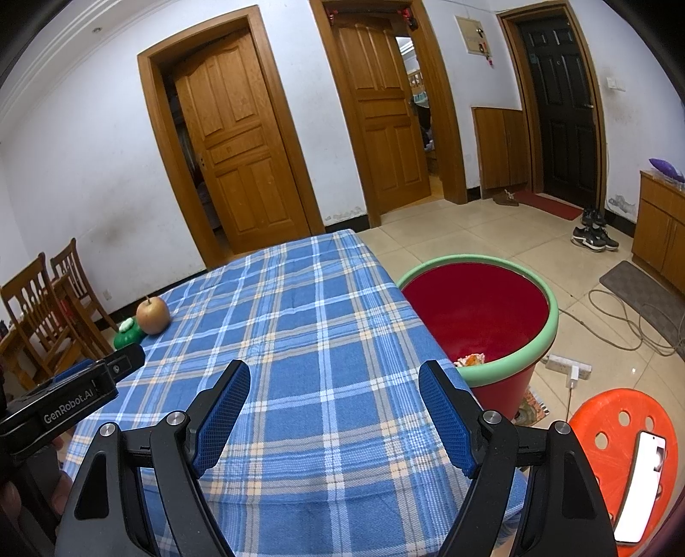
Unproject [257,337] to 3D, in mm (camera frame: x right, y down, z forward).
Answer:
(-103, 58, 329)

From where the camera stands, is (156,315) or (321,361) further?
(156,315)

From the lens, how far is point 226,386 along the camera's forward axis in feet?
0.296

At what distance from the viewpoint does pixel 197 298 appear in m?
0.478

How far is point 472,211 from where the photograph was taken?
1.943 metres

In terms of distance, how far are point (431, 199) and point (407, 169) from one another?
0.380 meters

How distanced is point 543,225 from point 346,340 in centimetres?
201.7

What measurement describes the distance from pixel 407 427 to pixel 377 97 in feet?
7.975

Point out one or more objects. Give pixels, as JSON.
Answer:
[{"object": "orange stool", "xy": [620, 445]}, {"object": "power strip", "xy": [567, 366]}, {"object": "phone", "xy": [640, 484]}]

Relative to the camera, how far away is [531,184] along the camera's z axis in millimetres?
2057

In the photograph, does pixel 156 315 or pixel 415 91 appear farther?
pixel 415 91

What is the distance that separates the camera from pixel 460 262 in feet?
1.310

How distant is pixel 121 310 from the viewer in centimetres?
188.5

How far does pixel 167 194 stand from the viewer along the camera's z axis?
1.559 m

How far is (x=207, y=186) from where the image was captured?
6.592 ft

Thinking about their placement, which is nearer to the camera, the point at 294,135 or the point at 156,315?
the point at 156,315

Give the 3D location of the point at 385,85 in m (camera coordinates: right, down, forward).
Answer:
(0.428, -1.836, 1.780)

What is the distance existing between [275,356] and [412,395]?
0.525 feet
